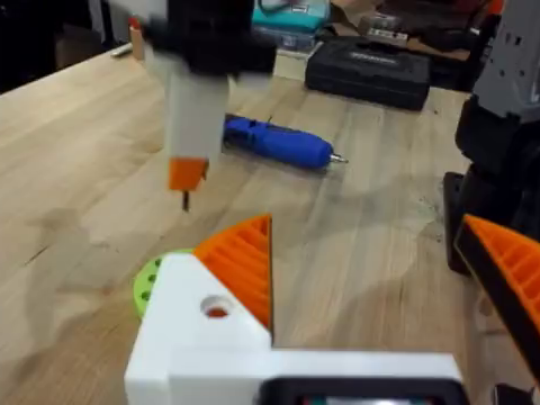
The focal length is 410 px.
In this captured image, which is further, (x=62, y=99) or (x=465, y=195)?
(x=62, y=99)

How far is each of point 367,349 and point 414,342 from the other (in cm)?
4.4

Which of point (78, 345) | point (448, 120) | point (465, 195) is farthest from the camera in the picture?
point (448, 120)

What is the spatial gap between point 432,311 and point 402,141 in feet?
1.172

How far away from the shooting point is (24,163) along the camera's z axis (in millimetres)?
514

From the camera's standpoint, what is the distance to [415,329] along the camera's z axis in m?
0.358

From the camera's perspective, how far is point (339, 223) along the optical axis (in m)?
0.472

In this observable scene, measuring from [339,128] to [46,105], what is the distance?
0.476 m

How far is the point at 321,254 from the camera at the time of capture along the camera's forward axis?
424 millimetres

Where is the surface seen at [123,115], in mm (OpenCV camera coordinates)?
(-233, -139, 652)

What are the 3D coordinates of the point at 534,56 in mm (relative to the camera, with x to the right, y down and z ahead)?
(201, -110, 312)

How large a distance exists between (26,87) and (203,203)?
0.458 metres

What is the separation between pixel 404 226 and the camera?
0.478 metres

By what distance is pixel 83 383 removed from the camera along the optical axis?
28.9 cm

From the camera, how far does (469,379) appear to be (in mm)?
322

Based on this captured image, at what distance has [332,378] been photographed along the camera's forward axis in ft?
0.273

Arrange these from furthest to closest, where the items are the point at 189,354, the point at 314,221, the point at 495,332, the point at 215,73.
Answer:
the point at 314,221 > the point at 495,332 > the point at 215,73 > the point at 189,354

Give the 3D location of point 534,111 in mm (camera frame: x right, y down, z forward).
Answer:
(218, -74, 338)

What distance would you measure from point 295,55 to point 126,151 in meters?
0.594

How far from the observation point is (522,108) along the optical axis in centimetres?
33.5

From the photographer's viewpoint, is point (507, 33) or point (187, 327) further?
point (507, 33)

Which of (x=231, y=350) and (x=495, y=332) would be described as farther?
(x=495, y=332)

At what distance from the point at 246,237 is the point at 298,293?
0.245 meters
